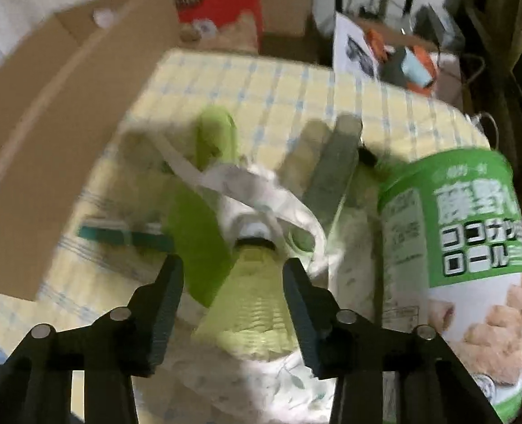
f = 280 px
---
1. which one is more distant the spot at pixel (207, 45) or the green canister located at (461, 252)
spot at pixel (207, 45)
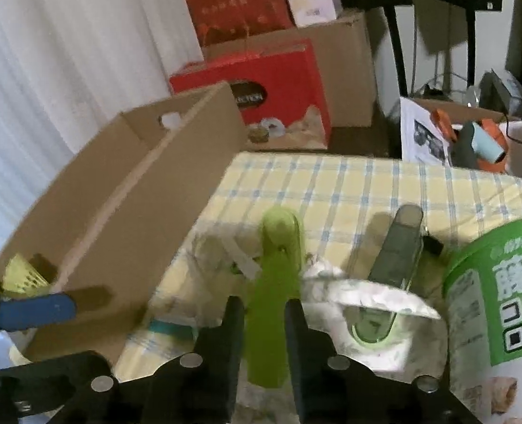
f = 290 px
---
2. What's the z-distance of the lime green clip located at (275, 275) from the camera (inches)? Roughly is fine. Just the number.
8
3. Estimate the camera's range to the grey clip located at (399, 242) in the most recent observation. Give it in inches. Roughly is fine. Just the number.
7
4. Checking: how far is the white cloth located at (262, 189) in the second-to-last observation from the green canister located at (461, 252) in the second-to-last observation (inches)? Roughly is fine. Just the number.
4
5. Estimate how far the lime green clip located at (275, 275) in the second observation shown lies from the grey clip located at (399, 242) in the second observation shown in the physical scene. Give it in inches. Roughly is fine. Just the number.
3
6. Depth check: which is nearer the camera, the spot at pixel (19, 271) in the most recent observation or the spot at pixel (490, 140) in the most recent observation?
spot at pixel (19, 271) in the most recent observation
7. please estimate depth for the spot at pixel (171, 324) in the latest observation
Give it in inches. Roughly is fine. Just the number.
9
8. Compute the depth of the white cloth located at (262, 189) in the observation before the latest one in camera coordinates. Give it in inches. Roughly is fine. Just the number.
5
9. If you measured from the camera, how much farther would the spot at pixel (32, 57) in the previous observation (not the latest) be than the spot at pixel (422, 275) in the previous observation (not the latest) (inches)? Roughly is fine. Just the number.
6
